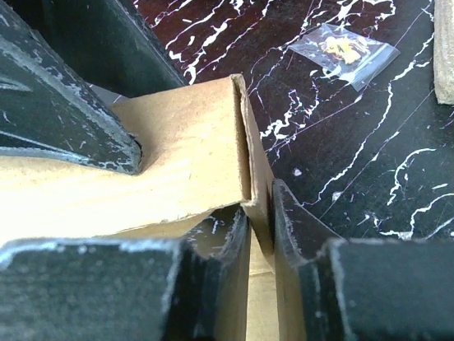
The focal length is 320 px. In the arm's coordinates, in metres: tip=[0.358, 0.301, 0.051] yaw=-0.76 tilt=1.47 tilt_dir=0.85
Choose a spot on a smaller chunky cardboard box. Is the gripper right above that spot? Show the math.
Smaller chunky cardboard box: pixel (206, 164)
Where the gripper would land: (262, 188)
Error right in the picture ≈ 0.000 m
Error up in the picture ≈ -0.017 m (as if seen from straight overhead; perspective puts the point's pixel above the landing spot)
Picture right, in the arm's axes = (cos(yaw), sin(yaw)) = (cos(-0.76), sin(-0.76)) = (0.725, -0.689)
Picture up, in the arm's axes = (-sin(yaw), cos(yaw)) = (0.689, 0.725)
Move = error right × picture right + error up × picture up = 0.000 × (0.725, -0.689) + (-0.017) × (0.689, 0.725) = (-0.012, -0.012) m
New position = tip + move = (0.358, 0.301) + (-0.012, -0.012) = (0.346, 0.289) m
Length of the move = √((-0.012)² + (-0.012)²) = 0.017 m
Lined up (within 0.02 m)? 0.017 < 0.02, so yes
